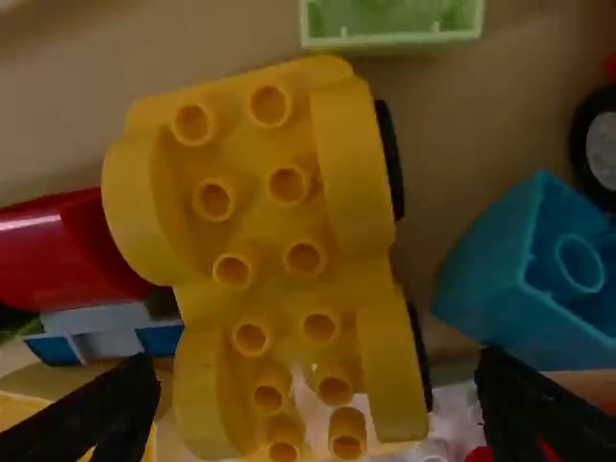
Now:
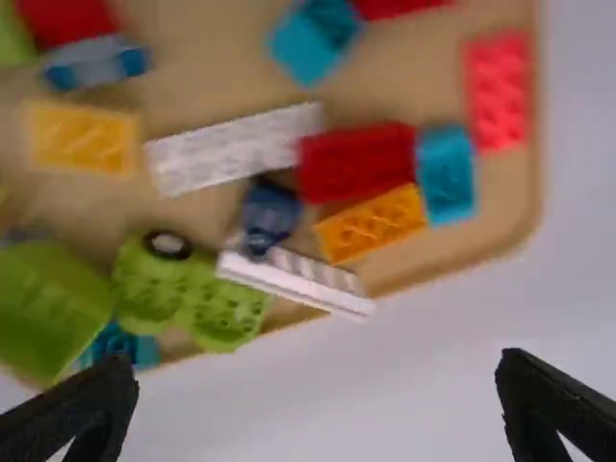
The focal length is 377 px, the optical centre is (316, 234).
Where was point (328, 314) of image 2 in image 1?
out of view
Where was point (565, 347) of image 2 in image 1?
out of view
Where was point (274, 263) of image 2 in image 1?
out of view
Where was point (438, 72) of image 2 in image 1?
out of view
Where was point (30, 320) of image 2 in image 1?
out of view
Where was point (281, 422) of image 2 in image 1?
out of view
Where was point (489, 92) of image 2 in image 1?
out of view
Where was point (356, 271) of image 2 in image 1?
out of view
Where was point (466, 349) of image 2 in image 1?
out of view
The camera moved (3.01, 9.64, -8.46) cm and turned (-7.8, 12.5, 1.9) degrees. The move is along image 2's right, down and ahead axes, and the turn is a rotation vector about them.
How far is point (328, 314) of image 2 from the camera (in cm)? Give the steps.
Match in image 1: out of view, so can't triangulate
Depth ~ 27.6 cm
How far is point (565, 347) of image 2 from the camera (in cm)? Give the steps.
Match in image 1: out of view, so can't triangulate
Depth ~ 33.6 cm
